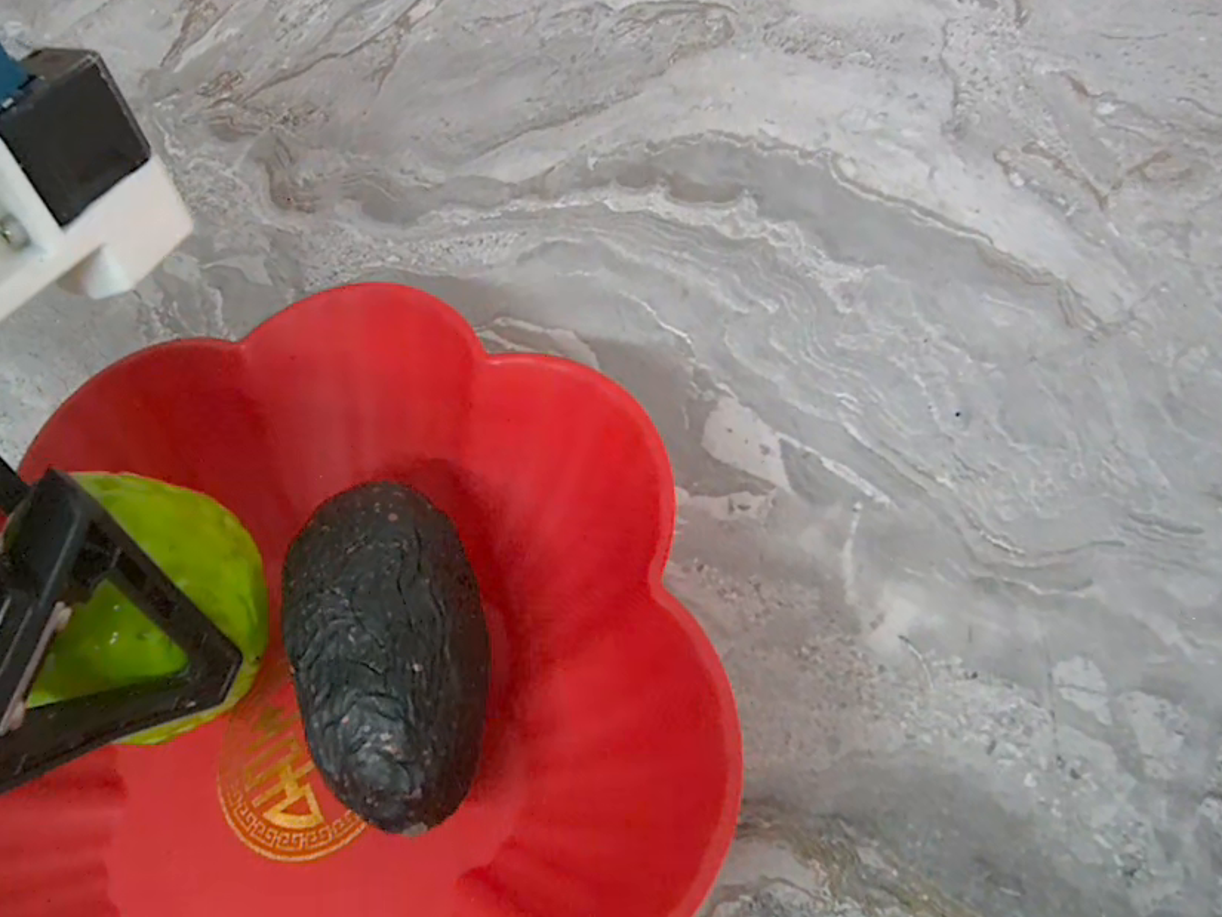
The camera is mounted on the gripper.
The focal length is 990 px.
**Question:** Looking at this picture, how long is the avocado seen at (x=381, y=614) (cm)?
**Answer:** 8.4 cm

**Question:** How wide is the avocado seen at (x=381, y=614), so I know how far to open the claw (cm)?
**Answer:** 5.1 cm

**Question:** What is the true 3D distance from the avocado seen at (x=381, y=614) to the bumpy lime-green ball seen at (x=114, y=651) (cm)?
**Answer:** 6.6 cm

